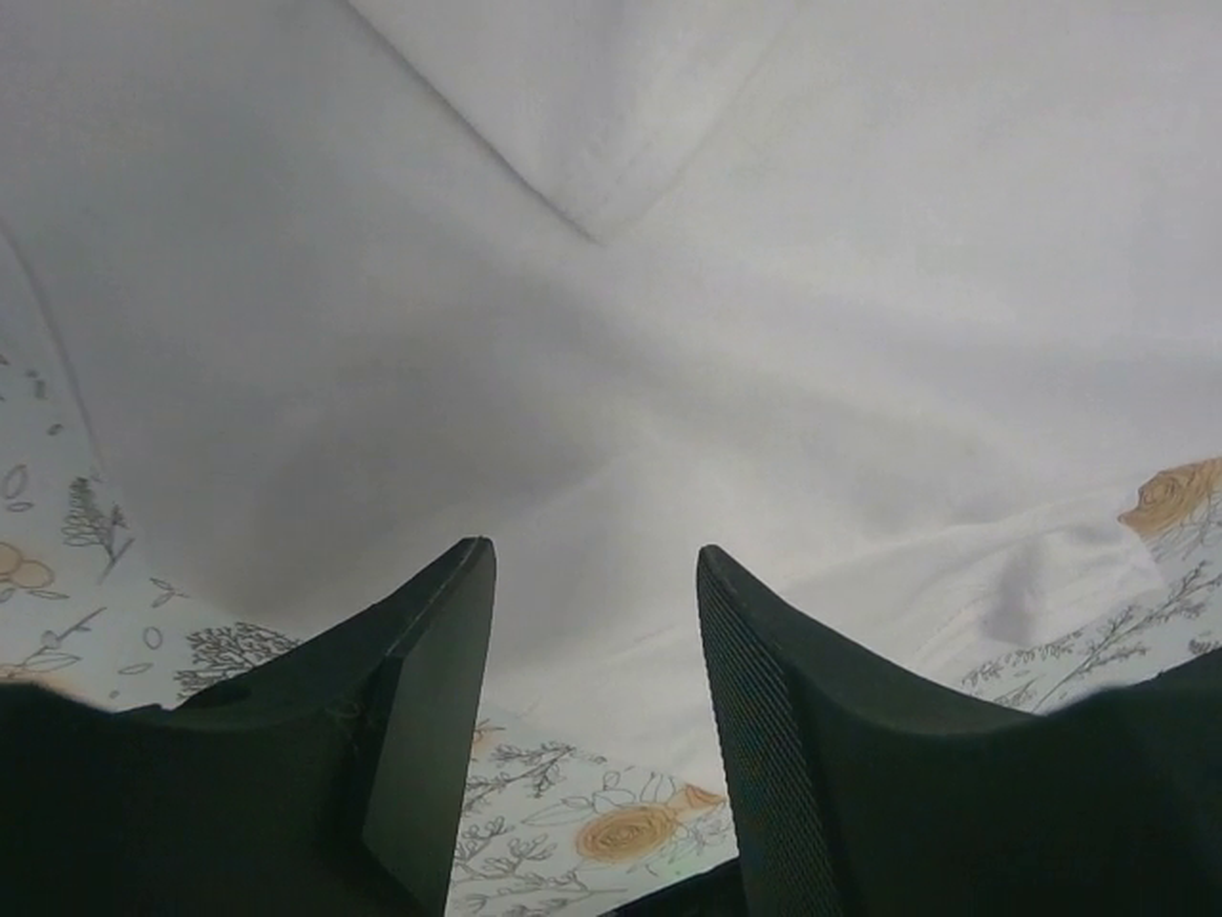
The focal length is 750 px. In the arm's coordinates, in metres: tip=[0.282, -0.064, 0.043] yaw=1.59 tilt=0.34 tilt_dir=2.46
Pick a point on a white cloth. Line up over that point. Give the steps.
White cloth: pixel (909, 314)
Going straight down, the gripper lands at: (560, 467)
Error right in the picture: about 0.081 m
Error up in the picture: about 0.031 m
Picture right, in the arm's axes = (cos(yaw), sin(yaw)) = (cos(1.59), sin(1.59)) = (-0.019, 1.000)
Picture up, in the arm's axes = (-sin(yaw), cos(yaw)) = (-1.000, -0.019)
Move = error right * picture right + error up * picture up = 0.081 * (-0.019, 1.000) + 0.031 * (-1.000, -0.019) = (-0.033, 0.080) m
New position = tip + move = (0.282, -0.064) + (-0.033, 0.080) = (0.249, 0.016) m
Length of the move = sqrt((-0.033)^2 + 0.080^2) = 0.087 m
Lined up to begin with (within 0.02 m)? 0.087 >= 0.02, so no
